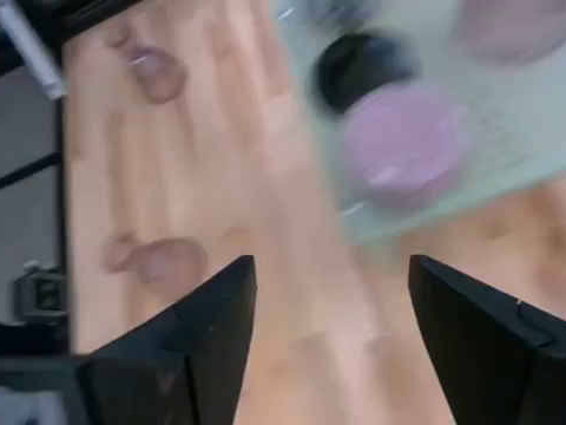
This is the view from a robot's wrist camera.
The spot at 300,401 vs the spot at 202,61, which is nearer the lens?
The spot at 300,401.

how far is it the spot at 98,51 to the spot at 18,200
24.4 cm.

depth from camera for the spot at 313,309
35.6 cm.

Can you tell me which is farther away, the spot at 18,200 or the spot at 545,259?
The spot at 18,200.

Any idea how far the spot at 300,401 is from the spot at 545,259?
23.9 cm.

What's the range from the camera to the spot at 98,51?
58.5 cm.

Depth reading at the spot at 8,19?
54.4 cm.

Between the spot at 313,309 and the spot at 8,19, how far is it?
57.0 cm.

